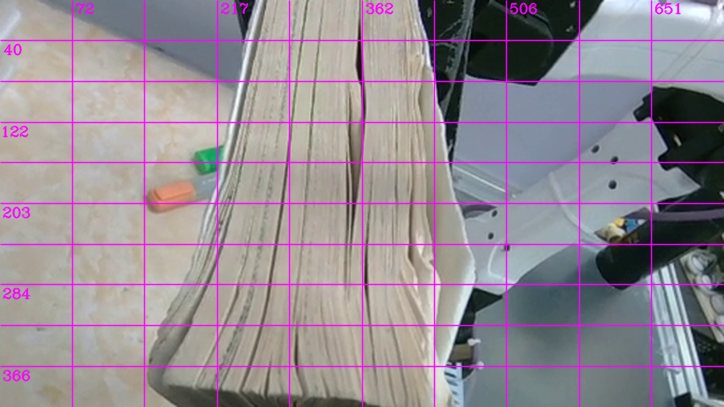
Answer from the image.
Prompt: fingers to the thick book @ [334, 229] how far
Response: 7 cm

